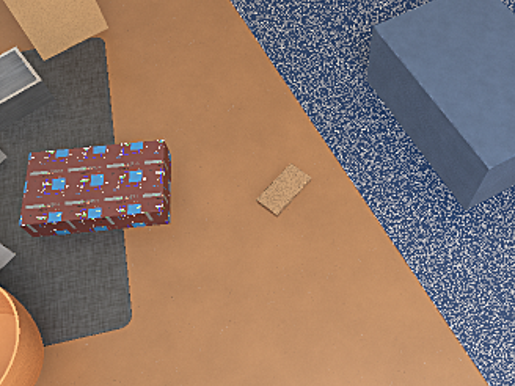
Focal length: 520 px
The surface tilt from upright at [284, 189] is 89°.
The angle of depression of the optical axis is 60°.
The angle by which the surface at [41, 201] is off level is 0°.
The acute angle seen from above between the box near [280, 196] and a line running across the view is 48°.
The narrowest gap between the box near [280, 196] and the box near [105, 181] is 12 centimeters.
